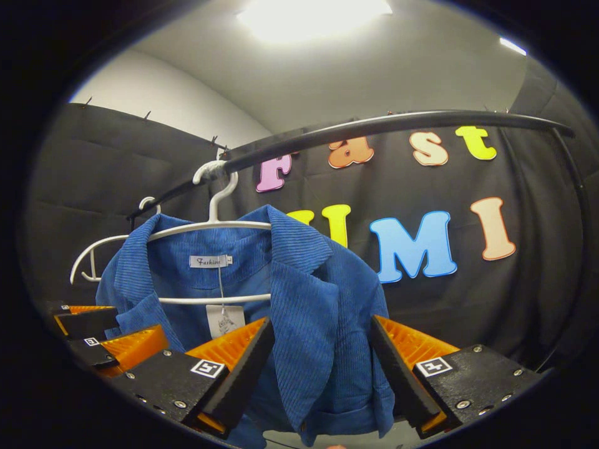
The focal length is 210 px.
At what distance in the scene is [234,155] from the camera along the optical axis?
1240 millimetres

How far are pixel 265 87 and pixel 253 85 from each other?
165 mm

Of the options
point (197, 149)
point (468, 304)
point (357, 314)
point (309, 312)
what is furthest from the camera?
point (197, 149)

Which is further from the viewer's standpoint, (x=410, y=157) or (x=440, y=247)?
(x=410, y=157)

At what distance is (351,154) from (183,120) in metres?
2.045

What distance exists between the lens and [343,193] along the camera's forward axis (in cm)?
86.0

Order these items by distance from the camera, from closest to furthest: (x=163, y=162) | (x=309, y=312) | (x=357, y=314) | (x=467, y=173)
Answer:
(x=309, y=312)
(x=357, y=314)
(x=467, y=173)
(x=163, y=162)

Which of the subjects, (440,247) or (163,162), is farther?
(163,162)

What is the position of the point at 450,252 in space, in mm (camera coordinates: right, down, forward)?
(576, 120, 598)

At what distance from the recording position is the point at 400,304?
635mm

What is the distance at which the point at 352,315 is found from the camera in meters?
0.215

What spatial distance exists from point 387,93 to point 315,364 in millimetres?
2830

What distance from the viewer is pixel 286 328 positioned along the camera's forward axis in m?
0.167

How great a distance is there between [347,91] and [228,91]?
4.952ft

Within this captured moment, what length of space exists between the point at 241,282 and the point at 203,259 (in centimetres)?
5.7

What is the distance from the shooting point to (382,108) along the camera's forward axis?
2101mm

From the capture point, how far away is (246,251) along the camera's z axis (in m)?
0.240

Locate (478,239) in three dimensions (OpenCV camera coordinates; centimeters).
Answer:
(70.2, 6.2, 54.7)

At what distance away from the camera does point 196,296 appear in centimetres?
20.9

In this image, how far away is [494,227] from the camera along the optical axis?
1.686 ft

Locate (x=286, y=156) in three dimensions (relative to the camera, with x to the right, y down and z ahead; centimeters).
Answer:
(-7.8, -42.5, 105.0)

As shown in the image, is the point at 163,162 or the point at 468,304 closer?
the point at 468,304

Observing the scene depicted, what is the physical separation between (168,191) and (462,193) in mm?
971
